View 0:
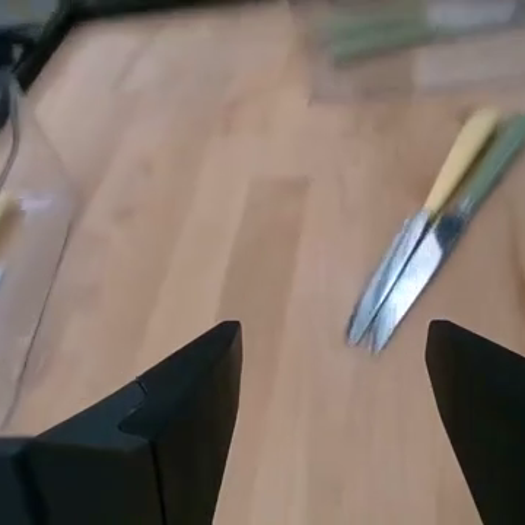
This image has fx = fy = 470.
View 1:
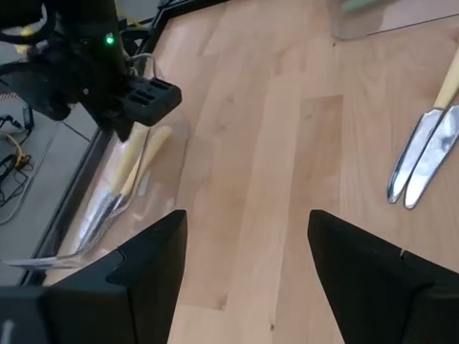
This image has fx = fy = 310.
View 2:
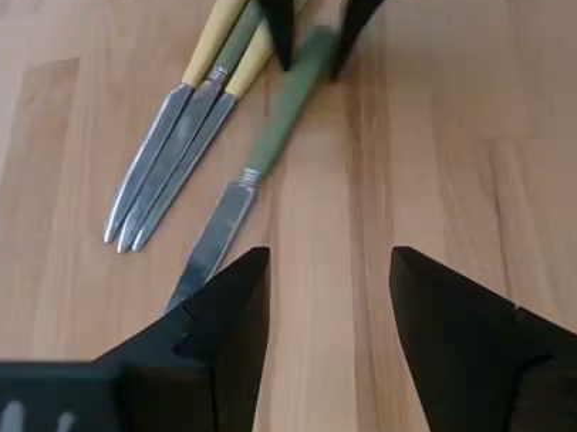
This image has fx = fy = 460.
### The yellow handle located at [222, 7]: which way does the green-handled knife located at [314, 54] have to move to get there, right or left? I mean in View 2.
left

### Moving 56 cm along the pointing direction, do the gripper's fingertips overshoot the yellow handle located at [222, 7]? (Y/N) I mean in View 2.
Y.

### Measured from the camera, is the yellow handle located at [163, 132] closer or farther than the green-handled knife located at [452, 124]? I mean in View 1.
farther

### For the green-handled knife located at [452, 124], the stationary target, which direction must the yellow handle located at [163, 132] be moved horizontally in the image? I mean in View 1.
right

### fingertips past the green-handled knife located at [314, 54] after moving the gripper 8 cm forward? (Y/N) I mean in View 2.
N.

